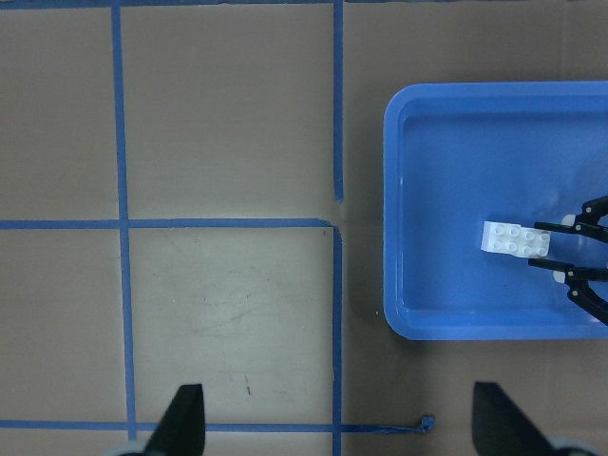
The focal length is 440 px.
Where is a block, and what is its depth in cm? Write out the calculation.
Location: (517, 240)
Edge pixels: (483, 235), (549, 246)
Size in pixels = sqrt((549 - 483)**2 + (246 - 235)**2) = 67 px
Actual size ~ 6.9 cm
Depth = focal length * actual size / size in pixels = 440 * 6.9 / 67 = 45.3 cm
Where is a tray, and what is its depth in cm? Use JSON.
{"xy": [438, 142], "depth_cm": 47.9}
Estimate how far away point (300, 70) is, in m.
0.479
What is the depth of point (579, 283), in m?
0.425
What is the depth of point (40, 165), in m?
0.496
